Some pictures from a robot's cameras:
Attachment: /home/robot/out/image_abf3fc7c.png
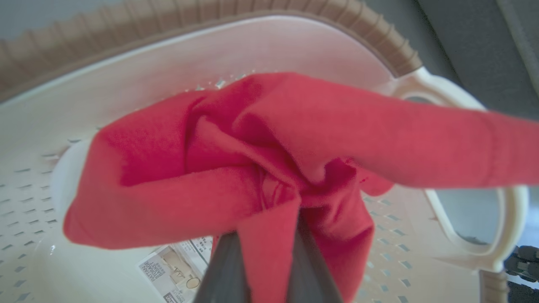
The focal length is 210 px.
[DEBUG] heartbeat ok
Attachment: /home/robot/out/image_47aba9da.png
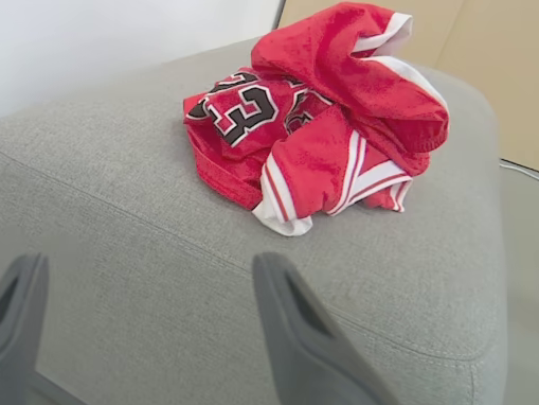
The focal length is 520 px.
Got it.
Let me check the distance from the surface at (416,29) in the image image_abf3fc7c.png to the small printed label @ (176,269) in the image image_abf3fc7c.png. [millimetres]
About 409 mm apart.
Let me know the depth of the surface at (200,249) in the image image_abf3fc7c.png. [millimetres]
Roughly 200 mm from the viewpoint.
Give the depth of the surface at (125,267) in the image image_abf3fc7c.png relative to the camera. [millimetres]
The camera is 179 mm from the surface at (125,267) in the image image_abf3fc7c.png.
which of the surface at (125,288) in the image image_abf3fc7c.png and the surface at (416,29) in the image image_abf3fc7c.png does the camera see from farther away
Farther: the surface at (416,29) in the image image_abf3fc7c.png
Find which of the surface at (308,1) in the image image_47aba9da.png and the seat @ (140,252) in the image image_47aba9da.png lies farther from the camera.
It would be the surface at (308,1) in the image image_47aba9da.png.
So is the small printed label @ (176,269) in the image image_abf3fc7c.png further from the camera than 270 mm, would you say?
No
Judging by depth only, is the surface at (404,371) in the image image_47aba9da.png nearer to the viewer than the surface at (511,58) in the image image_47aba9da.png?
Yes
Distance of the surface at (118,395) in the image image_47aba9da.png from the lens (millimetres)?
I'd say 453 mm.
